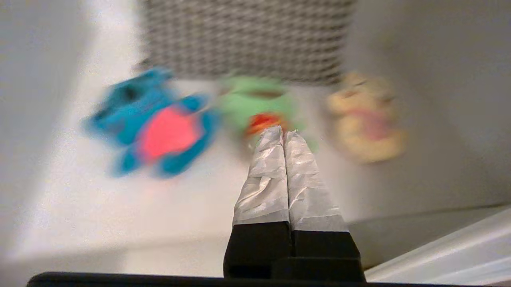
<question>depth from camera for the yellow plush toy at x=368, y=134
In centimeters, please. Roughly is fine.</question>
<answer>42cm.</answer>
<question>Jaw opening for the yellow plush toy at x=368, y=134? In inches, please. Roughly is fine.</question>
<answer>4in.</answer>
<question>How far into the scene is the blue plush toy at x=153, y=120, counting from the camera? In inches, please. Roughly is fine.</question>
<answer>14in.</answer>
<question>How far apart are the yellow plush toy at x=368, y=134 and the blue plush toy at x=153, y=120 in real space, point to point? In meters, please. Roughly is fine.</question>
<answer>0.33m.</answer>
